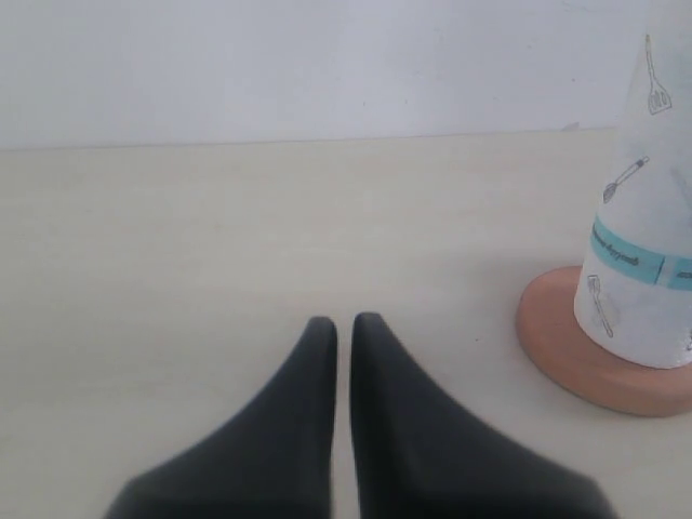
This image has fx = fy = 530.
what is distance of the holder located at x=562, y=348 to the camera Approx. 33.5 centimeters.
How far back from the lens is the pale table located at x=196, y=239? Approx. 47.1 centimeters.
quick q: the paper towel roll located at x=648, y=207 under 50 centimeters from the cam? Yep.
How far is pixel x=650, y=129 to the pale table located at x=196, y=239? Approx. 35.4 centimeters.
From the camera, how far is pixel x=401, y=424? Approx. 7.2 centimeters.
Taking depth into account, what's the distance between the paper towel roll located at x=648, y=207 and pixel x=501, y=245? Approx. 19.2 centimeters.
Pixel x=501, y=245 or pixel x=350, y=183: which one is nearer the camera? Pixel x=501, y=245.
